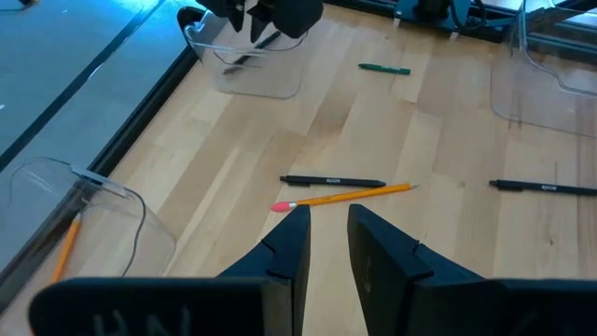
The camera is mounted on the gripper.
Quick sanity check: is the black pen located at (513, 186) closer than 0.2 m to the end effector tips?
no
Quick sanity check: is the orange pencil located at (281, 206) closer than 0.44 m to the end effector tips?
yes
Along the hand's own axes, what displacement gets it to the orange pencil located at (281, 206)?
left by 0.038 m, then down by 0.127 m, then forward by 0.265 m
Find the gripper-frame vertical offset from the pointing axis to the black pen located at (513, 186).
down by 0.103 m
